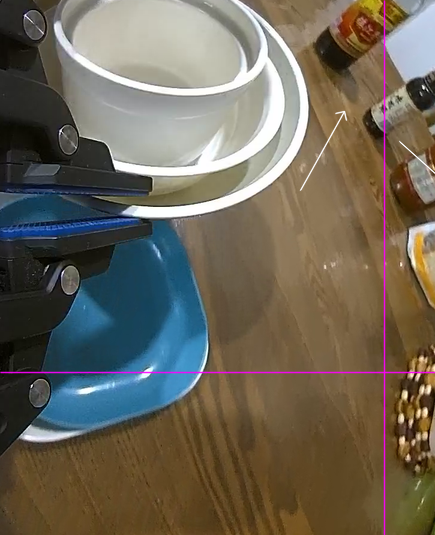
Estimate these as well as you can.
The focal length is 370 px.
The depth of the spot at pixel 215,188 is 143 millimeters.
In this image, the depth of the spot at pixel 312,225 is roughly 322 millimeters.
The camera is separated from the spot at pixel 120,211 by 116 millimeters.
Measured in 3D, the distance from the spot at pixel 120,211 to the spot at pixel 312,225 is 237 millimeters.
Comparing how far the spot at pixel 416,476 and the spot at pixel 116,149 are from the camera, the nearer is the spot at pixel 116,149.
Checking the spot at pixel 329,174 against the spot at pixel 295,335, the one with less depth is the spot at pixel 295,335.
